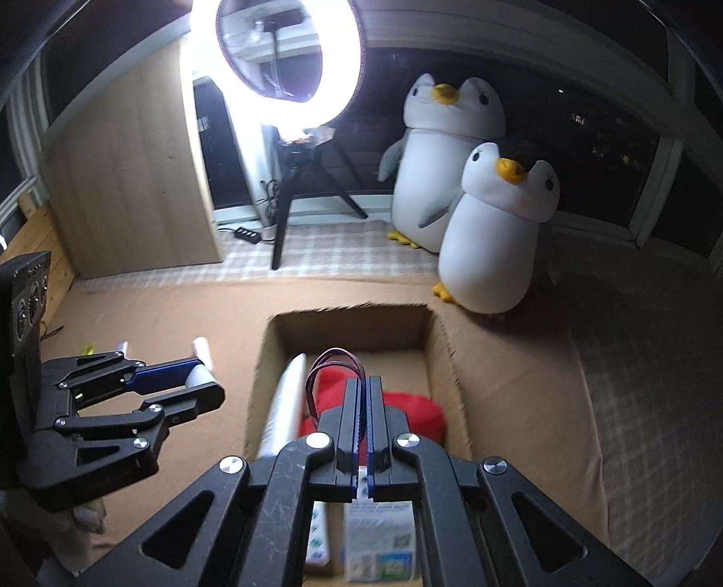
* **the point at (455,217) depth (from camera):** 10.8 in
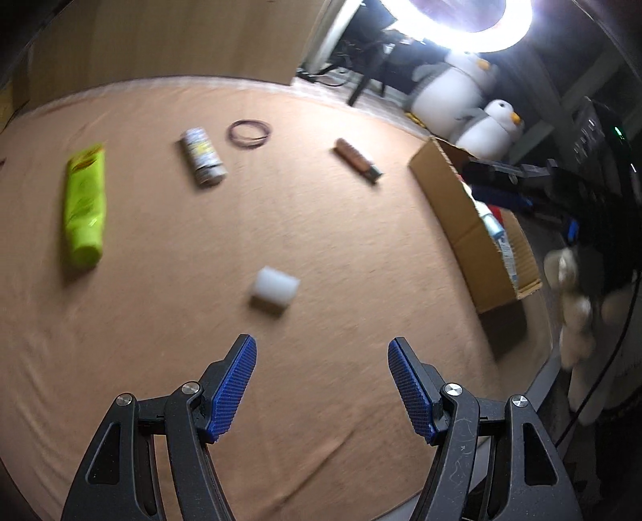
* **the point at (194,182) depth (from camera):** 7.4 in
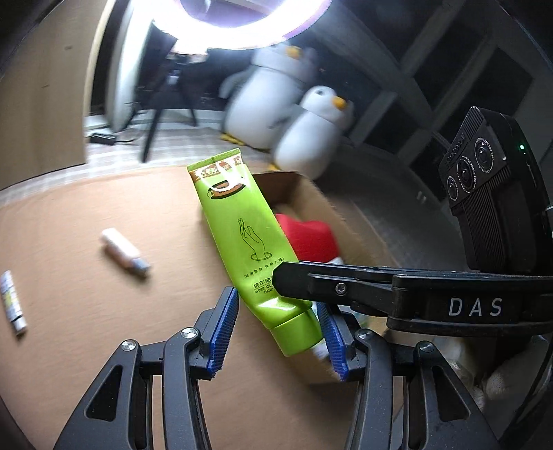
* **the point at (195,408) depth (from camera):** 1.6 in
